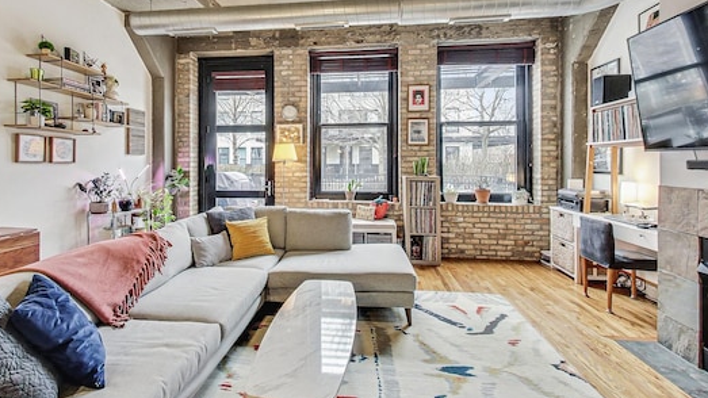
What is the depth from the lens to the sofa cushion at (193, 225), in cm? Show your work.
Edges: (177, 222), (205, 214)
Real size across the view ≈ 26.8 cm
Apparent size = √((205 − 177)² + (222 − 214)²) = 29 px
Focal length ≈ 370 px
Distance = focal length × real size / apparent size = 370 × 26.8 / 29 = 341.9 cm
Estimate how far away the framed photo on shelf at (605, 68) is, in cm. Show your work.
Edges: (590, 72), (620, 65)
Real size across the view ≈ 33.1 cm
Apparent size = √((620 − 590)² + (72 − 65)²) = 31 px
Distance = focal length × real size / apparent size = 370 × 33.1 / 31 = 395.1 cm
